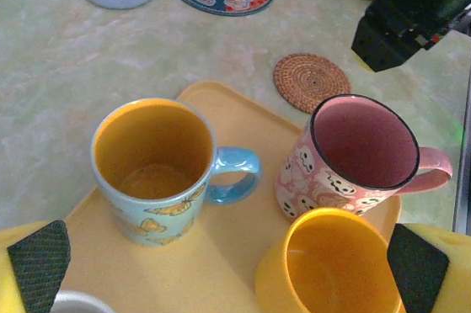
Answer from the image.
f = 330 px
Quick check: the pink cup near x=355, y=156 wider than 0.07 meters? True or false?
True.
